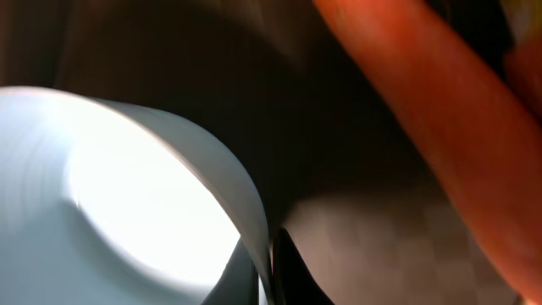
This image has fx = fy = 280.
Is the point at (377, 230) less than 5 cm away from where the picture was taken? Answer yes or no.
no
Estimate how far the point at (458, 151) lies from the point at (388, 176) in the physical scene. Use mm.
about 31 mm
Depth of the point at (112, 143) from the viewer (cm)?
about 11.0 cm
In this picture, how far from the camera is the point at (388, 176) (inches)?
about 3.9 in
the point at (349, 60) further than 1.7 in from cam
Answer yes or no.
yes
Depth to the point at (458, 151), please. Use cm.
about 7.2 cm
